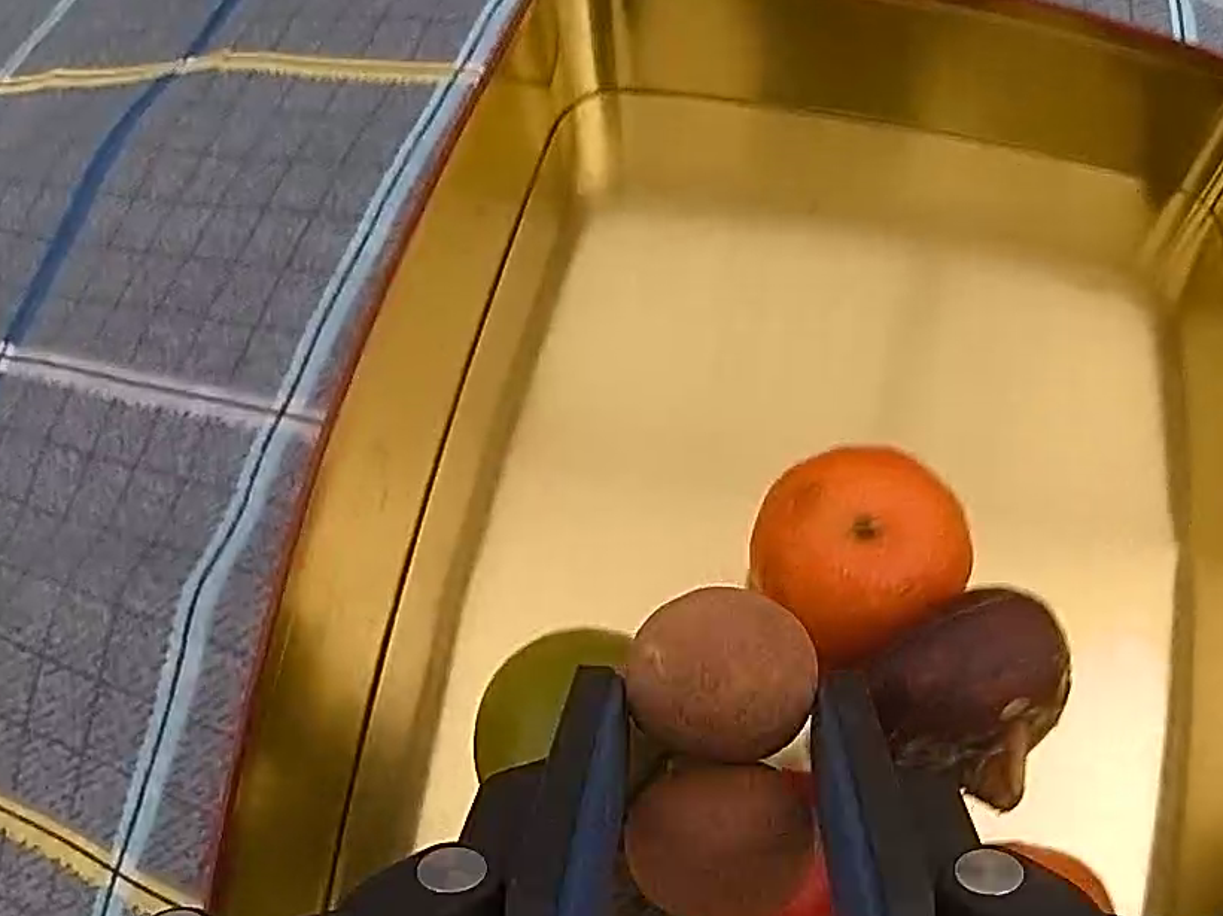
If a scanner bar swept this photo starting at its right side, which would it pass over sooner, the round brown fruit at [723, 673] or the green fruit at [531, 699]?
The round brown fruit.
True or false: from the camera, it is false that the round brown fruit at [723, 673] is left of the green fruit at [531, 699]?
True.
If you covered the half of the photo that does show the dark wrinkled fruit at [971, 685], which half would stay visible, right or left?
Left.
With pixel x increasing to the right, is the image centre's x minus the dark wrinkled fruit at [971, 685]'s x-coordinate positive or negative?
Negative.
